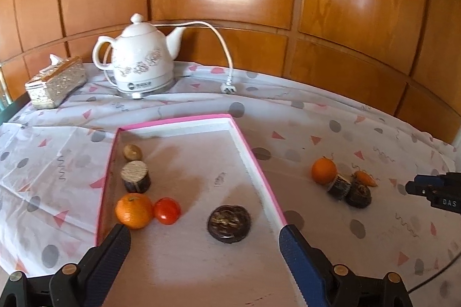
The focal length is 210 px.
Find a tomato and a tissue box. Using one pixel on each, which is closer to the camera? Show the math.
Tomato: pixel (167, 210), depth ≈ 21.3 cm
Tissue box: pixel (48, 89), depth ≈ 41.6 cm
Compare the depths: 21.3 < 41.6
Closer: tomato
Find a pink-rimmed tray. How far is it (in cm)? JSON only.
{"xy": [182, 287], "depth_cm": 17.6}
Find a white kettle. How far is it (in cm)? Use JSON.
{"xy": [142, 54], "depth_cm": 38.9}
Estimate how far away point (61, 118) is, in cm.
41.0
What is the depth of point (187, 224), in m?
0.226
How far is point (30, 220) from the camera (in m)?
0.215
